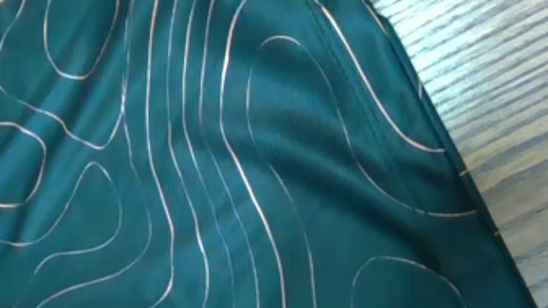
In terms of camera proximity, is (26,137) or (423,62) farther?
(26,137)

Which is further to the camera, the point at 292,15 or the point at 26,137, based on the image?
the point at 26,137

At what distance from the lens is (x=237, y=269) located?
20.6 centimetres

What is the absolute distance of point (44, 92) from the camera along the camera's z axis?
0.225 metres

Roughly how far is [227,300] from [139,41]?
109 millimetres

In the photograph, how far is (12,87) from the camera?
9.02 inches

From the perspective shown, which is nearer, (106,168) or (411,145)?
(411,145)

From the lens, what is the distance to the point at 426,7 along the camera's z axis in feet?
0.618

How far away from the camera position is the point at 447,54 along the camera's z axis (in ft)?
0.615

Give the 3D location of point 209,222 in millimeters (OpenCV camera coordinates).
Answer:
(-26, 27, 208)

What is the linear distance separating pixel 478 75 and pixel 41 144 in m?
0.178

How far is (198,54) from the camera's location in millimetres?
204

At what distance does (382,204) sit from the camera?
0.191 metres

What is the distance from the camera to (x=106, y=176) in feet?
0.719

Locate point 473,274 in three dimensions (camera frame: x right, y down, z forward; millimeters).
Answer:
(67, 41, 185)

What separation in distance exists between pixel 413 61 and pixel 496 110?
0.032 meters

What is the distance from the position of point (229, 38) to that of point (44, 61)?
0.285 feet

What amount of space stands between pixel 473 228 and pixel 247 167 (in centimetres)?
8.2

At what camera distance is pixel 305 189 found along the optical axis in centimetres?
19.8

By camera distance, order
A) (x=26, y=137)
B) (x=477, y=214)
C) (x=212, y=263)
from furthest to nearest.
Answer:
(x=26, y=137)
(x=212, y=263)
(x=477, y=214)

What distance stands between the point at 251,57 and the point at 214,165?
4.4 centimetres

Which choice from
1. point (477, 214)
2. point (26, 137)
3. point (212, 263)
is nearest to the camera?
point (477, 214)

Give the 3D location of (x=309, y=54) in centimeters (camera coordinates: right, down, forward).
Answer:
(1.2, -3.6, 19.4)
